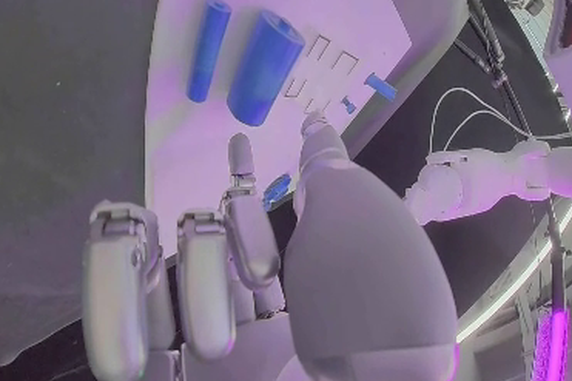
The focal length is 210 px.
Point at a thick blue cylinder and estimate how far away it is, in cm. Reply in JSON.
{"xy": [215, 20], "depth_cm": 8.5}
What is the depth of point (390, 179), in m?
0.752
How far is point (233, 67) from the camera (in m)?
0.132
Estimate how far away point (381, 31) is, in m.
0.210
